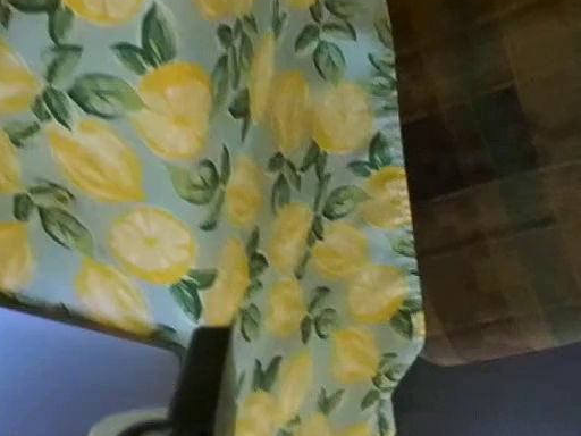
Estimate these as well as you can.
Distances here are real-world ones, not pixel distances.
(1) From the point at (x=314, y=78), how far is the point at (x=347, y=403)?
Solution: About 40.6cm.
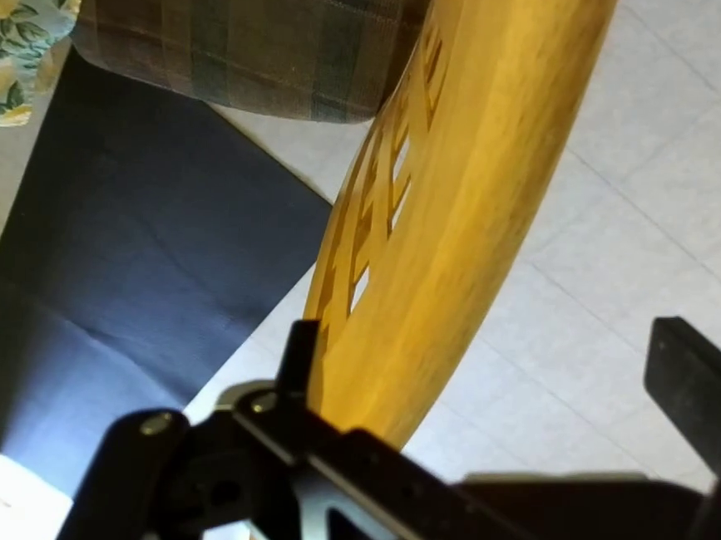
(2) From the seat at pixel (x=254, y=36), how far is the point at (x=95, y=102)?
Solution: About 84.8cm.
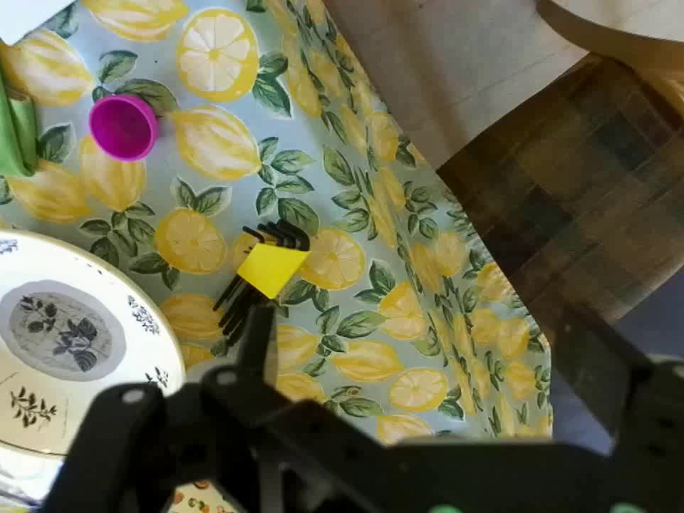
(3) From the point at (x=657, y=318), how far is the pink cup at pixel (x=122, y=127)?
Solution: About 159.7cm.
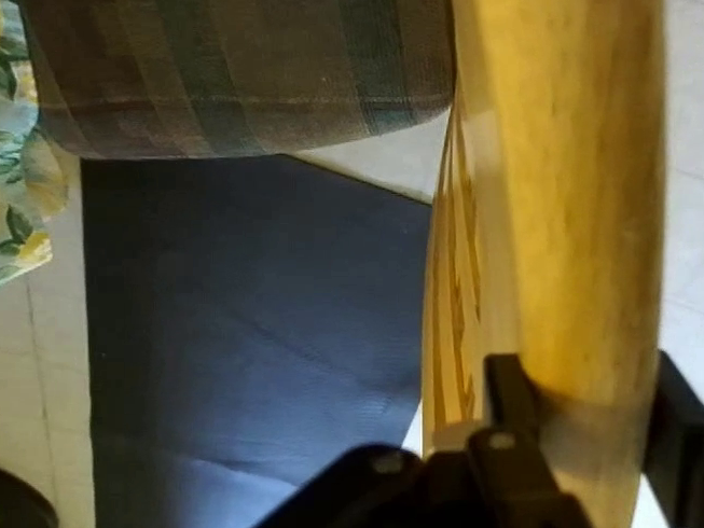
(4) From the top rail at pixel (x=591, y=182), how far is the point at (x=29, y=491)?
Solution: About 238.6cm.
